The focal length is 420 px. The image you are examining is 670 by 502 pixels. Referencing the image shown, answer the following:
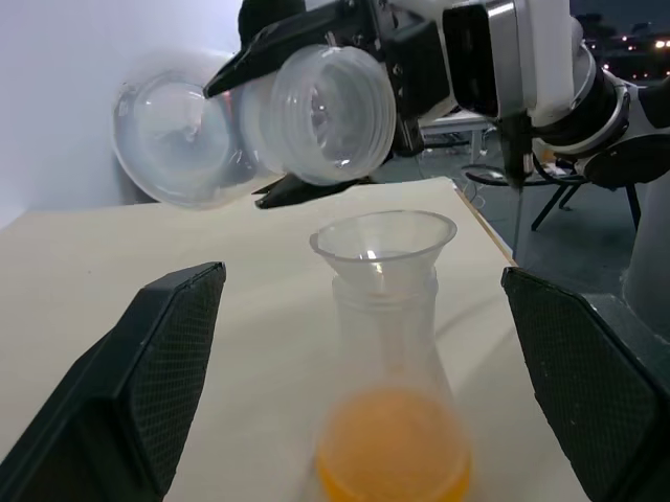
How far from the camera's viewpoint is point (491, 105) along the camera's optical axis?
0.167 metres

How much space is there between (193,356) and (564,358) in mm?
70

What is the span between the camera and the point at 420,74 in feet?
0.529

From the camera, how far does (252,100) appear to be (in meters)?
0.160

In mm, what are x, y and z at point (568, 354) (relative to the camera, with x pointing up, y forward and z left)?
(-18, 75, -43)

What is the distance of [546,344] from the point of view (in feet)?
0.268

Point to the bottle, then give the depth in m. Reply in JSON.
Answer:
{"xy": [251, 131], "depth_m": 0.165}

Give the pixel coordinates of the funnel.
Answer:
(384, 242)

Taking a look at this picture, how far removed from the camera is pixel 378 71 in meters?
0.154

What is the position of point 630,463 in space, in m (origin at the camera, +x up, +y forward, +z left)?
(-0.031, 0.061, -0.044)

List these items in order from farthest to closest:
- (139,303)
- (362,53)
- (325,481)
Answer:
(325,481), (362,53), (139,303)

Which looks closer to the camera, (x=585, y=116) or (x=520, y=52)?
(x=520, y=52)

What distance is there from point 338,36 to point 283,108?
0.038m

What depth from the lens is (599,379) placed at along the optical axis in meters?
0.067

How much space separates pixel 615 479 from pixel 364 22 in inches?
6.36

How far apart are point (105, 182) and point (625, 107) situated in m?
0.885

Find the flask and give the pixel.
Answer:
(391, 409)

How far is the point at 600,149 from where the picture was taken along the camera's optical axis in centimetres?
29.2

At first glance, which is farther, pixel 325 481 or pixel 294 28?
pixel 325 481

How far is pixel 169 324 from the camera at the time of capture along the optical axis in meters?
0.068
